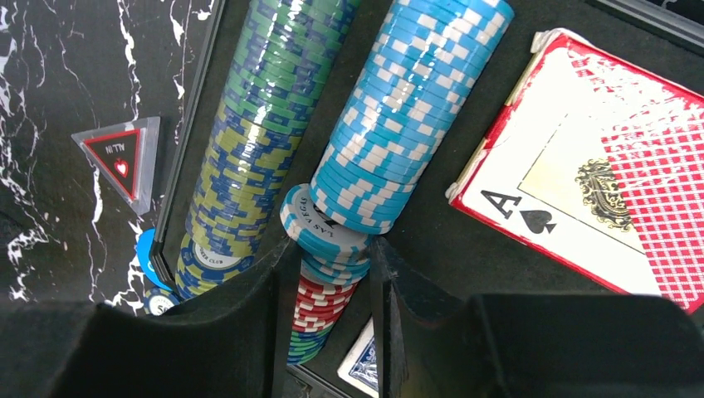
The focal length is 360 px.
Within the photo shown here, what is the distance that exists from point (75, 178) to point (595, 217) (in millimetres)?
331

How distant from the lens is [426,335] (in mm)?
45

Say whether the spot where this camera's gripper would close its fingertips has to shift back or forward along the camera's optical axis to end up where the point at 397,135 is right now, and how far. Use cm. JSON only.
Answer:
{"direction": "back", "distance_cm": 2.5}

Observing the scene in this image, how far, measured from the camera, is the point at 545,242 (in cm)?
12.8

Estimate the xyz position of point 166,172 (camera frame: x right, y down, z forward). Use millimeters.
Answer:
(-127, -21, 245)

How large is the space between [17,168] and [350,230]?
12.02 inches

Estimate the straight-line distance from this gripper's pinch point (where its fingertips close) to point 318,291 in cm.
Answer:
2.3

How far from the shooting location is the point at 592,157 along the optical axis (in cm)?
11.7

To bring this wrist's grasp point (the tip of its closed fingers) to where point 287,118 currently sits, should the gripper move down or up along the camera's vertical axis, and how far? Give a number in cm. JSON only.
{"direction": "up", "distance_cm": 5.1}

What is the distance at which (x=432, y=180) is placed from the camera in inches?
5.58

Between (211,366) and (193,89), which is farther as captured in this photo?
(193,89)

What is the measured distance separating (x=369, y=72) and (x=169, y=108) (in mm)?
161

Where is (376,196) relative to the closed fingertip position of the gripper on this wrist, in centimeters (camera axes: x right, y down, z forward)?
(1.7, -2.0, -1.5)

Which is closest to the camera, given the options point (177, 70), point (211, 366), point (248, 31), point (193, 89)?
point (211, 366)

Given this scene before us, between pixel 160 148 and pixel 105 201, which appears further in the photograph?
pixel 105 201

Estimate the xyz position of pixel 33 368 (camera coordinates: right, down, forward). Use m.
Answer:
(-0.027, 0.014, 0.030)

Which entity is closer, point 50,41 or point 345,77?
point 345,77

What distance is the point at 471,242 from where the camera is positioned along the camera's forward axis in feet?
0.47

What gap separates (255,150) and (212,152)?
20mm

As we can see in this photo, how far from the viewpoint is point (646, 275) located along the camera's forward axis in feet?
0.40

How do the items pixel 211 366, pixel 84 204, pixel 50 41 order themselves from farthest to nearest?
pixel 84 204
pixel 50 41
pixel 211 366

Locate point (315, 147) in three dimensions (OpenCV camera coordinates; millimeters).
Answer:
(-16, -23, 151)

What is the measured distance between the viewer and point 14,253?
1.056ft

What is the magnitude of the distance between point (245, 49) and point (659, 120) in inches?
5.50

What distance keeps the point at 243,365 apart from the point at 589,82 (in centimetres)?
12.5

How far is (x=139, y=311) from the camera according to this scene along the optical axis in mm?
297

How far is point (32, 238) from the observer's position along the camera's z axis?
0.31 metres
